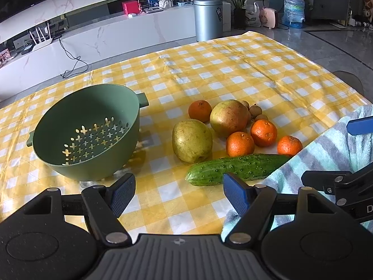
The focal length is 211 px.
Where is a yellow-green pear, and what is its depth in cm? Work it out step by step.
Location: (192, 140)
Opposite edges: (172, 141), (212, 141)
Apparent size = 212 − 172 = 40 px
Real size ≈ 6.1 cm
Distance = focal length × real size ÷ apparent size = 211 × 6.1 ÷ 40 = 32.2 cm
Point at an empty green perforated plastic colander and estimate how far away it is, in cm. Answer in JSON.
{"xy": [85, 133], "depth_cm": 40.9}
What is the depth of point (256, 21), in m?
2.015
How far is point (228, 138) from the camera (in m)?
0.326
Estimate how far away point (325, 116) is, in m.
0.377
